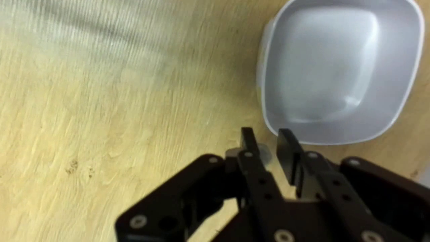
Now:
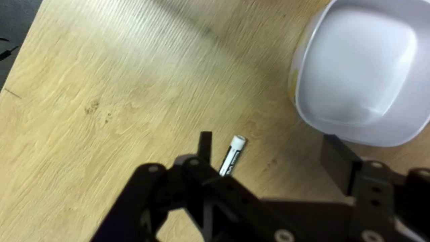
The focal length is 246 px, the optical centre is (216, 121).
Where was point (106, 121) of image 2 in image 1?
[90, 176]
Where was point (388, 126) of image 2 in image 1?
[366, 116]
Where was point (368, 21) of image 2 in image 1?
[322, 16]
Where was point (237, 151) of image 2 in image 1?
hidden
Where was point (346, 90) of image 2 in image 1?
[317, 88]
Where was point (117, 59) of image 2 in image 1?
[81, 117]
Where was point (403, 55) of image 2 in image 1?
[367, 40]
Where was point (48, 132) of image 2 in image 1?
[38, 200]
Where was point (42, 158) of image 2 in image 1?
[41, 224]
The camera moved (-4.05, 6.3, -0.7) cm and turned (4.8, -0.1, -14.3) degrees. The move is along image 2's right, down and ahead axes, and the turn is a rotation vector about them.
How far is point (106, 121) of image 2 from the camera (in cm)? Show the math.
In image 1: (90, 176)
Lens distortion: small
Corrected for the turn = (90, 176) rotated by (-4.8, 0.1, 14.3) degrees = (76, 164)
Disparity in y = 164 - 121 = 43 px
Pixels from centre = 164 - 121 = 43 px
Depth = (focal length · move down - pixels from centre · move ahead) / disparity = (246 · 6.3 - 43 · (-0.7)) / 43 = (1549.8 - (-30.1)) / 43 = 1579.9 / 43 = 36.7 cm
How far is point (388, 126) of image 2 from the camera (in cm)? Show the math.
In image 1: (366, 116)
Lens distortion: small
Corrected for the turn = (366, 116) rotated by (-4.8, 0.1, 14.3) degrees = (362, 174)
Disparity in y = 174 - 126 = 48 px
Pixels from centre = 174 - 121 = 53 px
Depth = (focal length · move down - pixels from centre · move ahead) / disparity = (246 · 6.3 - 53 · (-0.7)) / 48 = (1549.8 - (-37.1)) / 48 = 1586.9 / 48 = 33.1 cm
